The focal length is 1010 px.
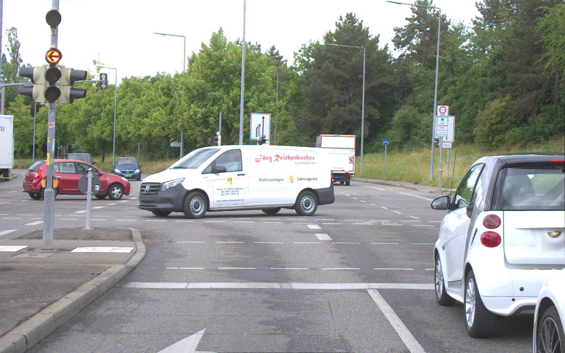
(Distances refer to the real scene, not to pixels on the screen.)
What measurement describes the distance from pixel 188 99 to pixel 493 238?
70.0 m

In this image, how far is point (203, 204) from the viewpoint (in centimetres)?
2493

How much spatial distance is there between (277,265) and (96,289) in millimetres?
4121

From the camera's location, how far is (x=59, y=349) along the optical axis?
7792 mm

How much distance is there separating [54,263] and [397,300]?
530 cm

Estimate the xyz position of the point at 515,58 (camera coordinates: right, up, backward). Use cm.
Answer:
(1813, 877, -7799)

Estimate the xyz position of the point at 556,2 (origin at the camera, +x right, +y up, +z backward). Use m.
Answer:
(21.04, 12.93, -76.80)

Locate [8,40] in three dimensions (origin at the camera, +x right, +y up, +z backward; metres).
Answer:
(-3.20, 1.54, -11.83)

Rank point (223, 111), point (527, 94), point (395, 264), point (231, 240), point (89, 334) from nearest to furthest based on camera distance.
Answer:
point (89, 334) → point (395, 264) → point (231, 240) → point (223, 111) → point (527, 94)

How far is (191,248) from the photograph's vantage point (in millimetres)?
16775

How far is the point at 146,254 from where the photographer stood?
1529 centimetres

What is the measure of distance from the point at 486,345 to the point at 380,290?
11.1 feet

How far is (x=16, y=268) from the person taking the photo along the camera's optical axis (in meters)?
12.3

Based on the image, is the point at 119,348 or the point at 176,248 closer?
the point at 119,348

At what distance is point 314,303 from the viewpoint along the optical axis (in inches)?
415

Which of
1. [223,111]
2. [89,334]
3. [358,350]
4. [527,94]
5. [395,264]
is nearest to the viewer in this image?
[358,350]

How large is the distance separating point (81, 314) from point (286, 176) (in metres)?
17.1

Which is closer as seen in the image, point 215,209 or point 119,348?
point 119,348

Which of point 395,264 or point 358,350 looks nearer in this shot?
point 358,350

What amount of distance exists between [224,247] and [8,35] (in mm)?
6329

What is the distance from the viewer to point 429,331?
8874mm

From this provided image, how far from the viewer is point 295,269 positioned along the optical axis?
13583mm

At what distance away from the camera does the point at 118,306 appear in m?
10.2
